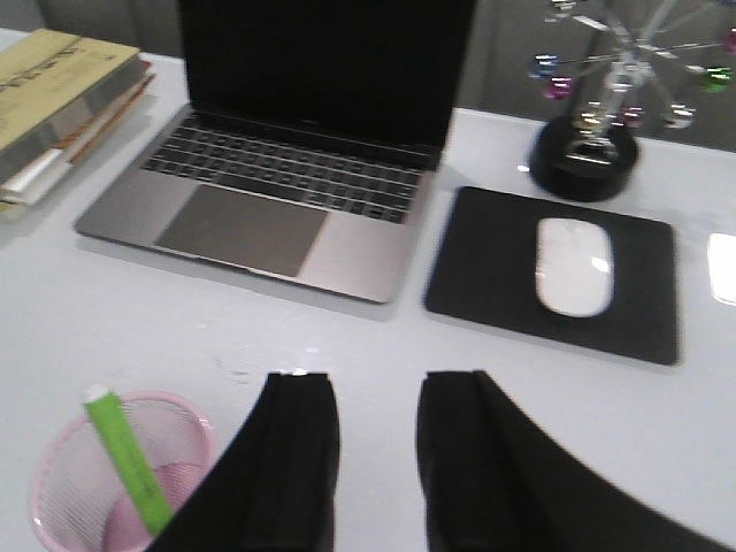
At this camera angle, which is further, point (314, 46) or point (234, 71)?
point (234, 71)

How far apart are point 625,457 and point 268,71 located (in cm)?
48.0

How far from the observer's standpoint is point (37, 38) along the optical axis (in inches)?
24.83

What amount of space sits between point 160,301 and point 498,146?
384 mm

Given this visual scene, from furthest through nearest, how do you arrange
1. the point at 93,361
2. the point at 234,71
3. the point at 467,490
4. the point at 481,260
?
the point at 234,71
the point at 481,260
the point at 93,361
the point at 467,490

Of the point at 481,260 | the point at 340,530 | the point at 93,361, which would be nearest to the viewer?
the point at 340,530

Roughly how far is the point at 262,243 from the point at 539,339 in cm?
25.2

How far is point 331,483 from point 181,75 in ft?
2.301

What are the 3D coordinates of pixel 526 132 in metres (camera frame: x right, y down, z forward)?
(0.181, -0.145, 0.636)

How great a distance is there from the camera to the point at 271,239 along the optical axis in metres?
0.513

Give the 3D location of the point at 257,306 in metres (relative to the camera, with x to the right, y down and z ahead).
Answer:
(-0.090, 0.037, 0.475)

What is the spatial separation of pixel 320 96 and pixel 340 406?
0.334 metres

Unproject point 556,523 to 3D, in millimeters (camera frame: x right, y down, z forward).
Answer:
(22, 30, 67)

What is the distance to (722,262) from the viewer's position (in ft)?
1.687

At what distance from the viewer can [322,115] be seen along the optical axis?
611 millimetres

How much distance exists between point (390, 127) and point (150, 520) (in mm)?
448

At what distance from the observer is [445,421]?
0.317 feet

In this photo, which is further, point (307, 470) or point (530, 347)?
point (530, 347)

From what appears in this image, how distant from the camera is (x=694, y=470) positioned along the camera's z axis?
392mm

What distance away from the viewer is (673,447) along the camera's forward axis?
1.320 ft

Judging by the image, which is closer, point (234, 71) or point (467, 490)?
point (467, 490)

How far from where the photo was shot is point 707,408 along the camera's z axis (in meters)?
0.422

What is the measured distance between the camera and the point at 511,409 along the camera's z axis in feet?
0.308
